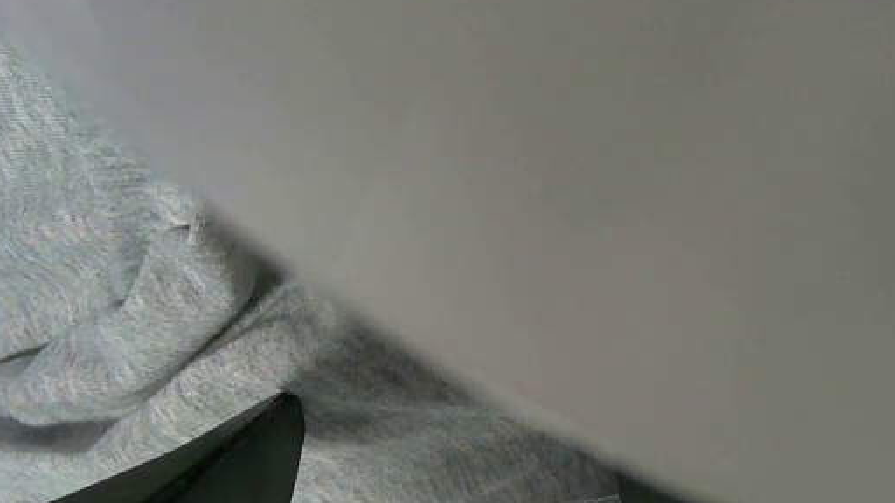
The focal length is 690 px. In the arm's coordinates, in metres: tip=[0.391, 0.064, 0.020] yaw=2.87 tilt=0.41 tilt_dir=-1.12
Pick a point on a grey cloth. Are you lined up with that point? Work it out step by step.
Grey cloth: pixel (104, 325)
Where the gripper would land: (460, 405)
Offset right in the image ≈ -0.077 m
Offset up in the image ≈ 0.015 m
Image right, in the arm's axes = (cos(yaw), sin(yaw)) = (cos(2.87), sin(2.87)) = (-0.963, 0.268)
Image up, in the arm's axes = (-sin(yaw), cos(yaw)) = (-0.268, -0.963)
Move = offset right * image right + offset up * image up = -0.077 * (-0.963, 0.268) + 0.015 * (-0.268, -0.963) = (0.070, -0.035) m
Target = tip + move = (0.391, 0.064) + (0.070, -0.035) = (0.461, 0.029) m
Distance to move = sqrt(0.070^2 + (-0.035)^2) = 0.078 m
Lined up (within 0.02 m)? 0.078 >= 0.02, so no
